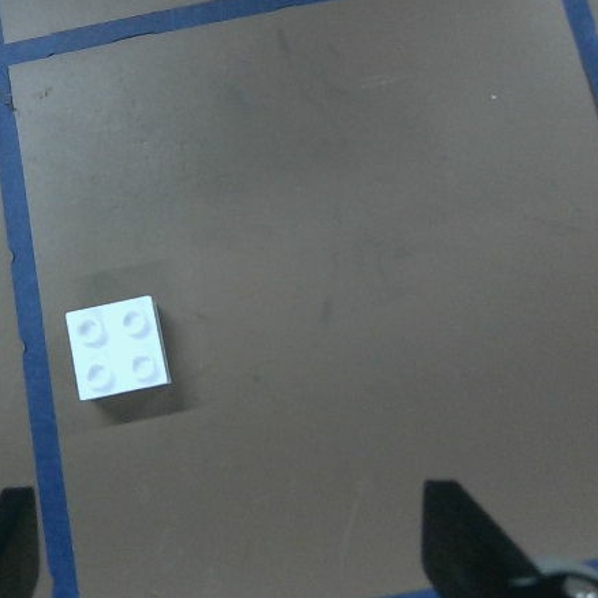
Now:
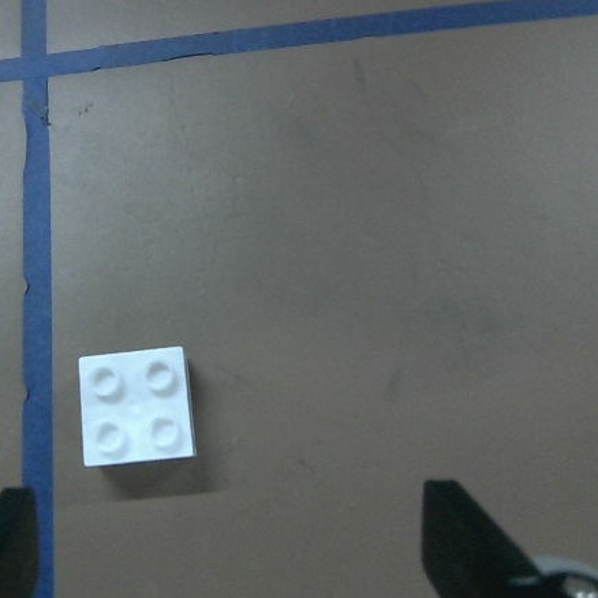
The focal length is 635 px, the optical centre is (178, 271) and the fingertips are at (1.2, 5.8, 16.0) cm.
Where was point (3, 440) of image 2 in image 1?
[9, 387]
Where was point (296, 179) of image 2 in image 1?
[235, 141]
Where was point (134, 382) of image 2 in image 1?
[114, 329]
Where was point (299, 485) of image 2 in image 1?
[257, 397]
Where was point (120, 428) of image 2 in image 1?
[106, 367]
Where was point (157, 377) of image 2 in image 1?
[132, 323]
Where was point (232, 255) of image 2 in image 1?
[186, 213]
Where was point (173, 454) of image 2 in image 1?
[152, 383]
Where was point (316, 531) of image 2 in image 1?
[273, 432]
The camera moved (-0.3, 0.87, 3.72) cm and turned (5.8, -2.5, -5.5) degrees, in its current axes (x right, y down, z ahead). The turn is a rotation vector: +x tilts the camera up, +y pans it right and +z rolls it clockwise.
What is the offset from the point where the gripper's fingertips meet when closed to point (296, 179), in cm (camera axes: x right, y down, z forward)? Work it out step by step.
In image 1: (235, 141)
Lens distortion: small
With the camera's turn undone = (235, 141) rotated by (-5.8, 2.5, 5.5) degrees = (271, 214)
Shift in y = 214 − 179 = 35 px
Pixels from centre = 214 − 271 = -57 px
Depth = (focal length × move down − pixels from centre × move ahead) ÷ shift = (635 × 0.87 − (-57) × 3.72) ÷ 35 = (552.45 − (-212.04)) ÷ 35 = 764.49 ÷ 35 = 21.8 cm
Right of the camera = (x − centre x) × depth ÷ focal length = (296 − 178) × 21.8 ÷ 635 = 4.1 cm
Down from the camera = (y − centre y) × depth ÷ focal length = (179 − 271) × 21.8 ÷ 635 = -3.2 cm
Offset = (right, down, depth) − fingertips = (4.1, -3.2, 21.8) − (1.2, 5.8, 16.0) = (2.9, -9.0, 5.8) cm
Between the fingers? no
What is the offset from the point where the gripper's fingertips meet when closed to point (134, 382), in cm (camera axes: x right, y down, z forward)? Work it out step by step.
In image 1: (114, 329)
Lens distortion: small
With the camera's turn undone = (114, 329) rotated by (-5.8, 2.5, 5.5) degrees = (133, 389)
Shift in y = 389 − 382 = 7 px, too small to triangulate
Depth by eye ≈ 18.7 cm
Right of the camera = (x − centre x) × depth ÷ focal length = (134 − 178) × 18.7 ÷ 635 = -1.3 cm
Down from the camera = (y − centre y) × depth ÷ focal length = (382 − 271) × 18.7 ÷ 635 = 3.3 cm
Offset = (right, down, depth) − fingertips = (-1.3, 3.3, 18.7) − (1.2, 5.8, 16.0) = (-2.5, -2.5, 2.7) cm
Between the fingers? no
